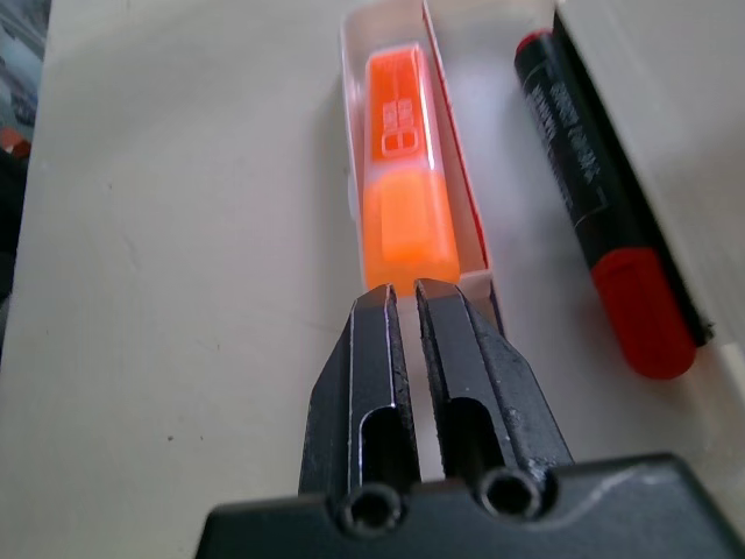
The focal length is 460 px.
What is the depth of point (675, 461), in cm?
4.7
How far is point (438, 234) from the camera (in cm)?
12.7
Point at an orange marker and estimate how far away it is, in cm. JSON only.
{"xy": [408, 221], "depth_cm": 13.0}
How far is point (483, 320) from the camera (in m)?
0.078
